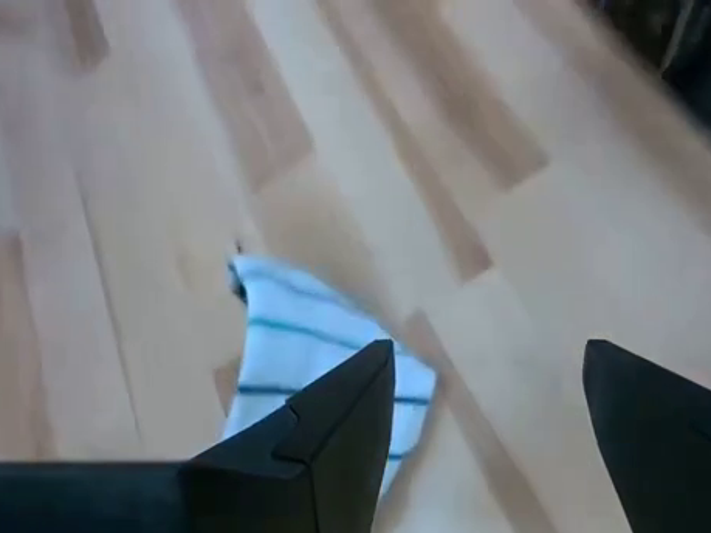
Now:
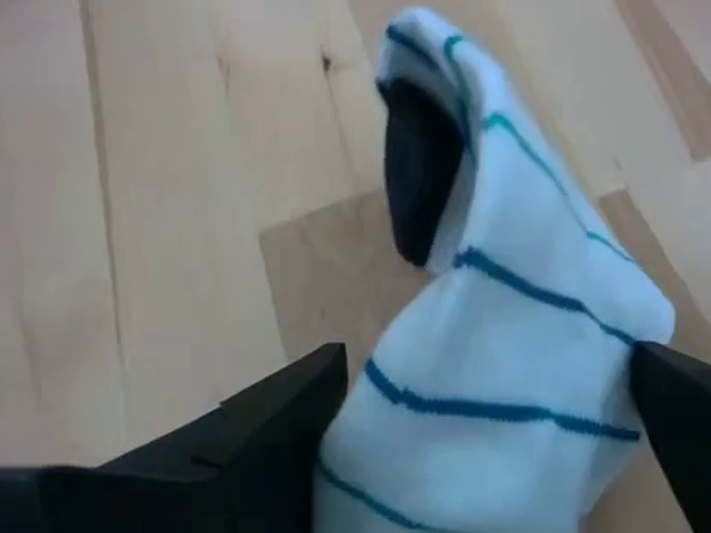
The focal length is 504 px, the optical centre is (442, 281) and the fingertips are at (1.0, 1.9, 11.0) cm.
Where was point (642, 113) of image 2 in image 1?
[430, 253]
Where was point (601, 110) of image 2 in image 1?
[405, 255]
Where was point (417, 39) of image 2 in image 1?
[237, 272]
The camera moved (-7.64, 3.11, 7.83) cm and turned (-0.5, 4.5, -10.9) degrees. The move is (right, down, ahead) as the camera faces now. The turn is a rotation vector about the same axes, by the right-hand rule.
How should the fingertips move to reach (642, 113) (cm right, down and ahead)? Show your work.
In image 1: (430, 253)
Lens distortion: small
Without the rotation = (430, 253) rotated by (0.5, -4.5, 10.9) degrees = (396, 243)
Shift in x = 396 - 642 = -246 px
Pixels from centre = 396 - 442 = -46 px
Depth = (focal length * move right - pixels from centre * move ahead) / shift = (504 * (-7.64) - (-46) * 7.83) / (-246) = (-3850.56 - (-360.18)) / (-246) = -3490.38 / (-246) = 14.2 cm
Right of the camera = (x - centre x) * depth / focal length = (642 - 442) * 14.2 / 504 = 5.6 cm
Down from the camera = (y - centre y) * depth / focal length = (113 - 281) * 14.2 / 504 = -4.7 cm
From the fingertips = (right, down, depth) - fingertips = (5.6, -4.7, 14.2) - (1.0, 1.9, 11.0) = (4.6, -6.6, 3.2) cm
Is that point where the fingertips would close? no
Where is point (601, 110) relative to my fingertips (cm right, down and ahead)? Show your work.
In image 1: (405, 255)
Lens distortion: small
Without the rotation = (405, 255) rotated by (0.5, -4.5, 10.9) degrees = (371, 240)
Shift in x = 371 - 601 = -230 px
Pixels from centre = 371 - 442 = -71 px
Depth = (focal length * move right - pixels from centre * move ahead) / shift = (504 * (-7.64) - (-71) * 7.83) / (-230) = (-3850.56 - (-555.93)) / (-230) = -3294.63 / (-230) = 14.3 cm
Right of the camera = (x - centre x) * depth / focal length = (601 - 442) * 14.3 / 504 = 4.5 cm
Down from the camera = (y - centre y) * depth / focal length = (110 - 281) * 14.3 / 504 = -4.9 cm
From the fingertips = (right, down, depth) - fingertips = (4.5, -4.9, 14.3) - (1.0, 1.9, 11.0) = (3.5, -6.8, 3.3) cm
Is that point where the fingertips would close? no
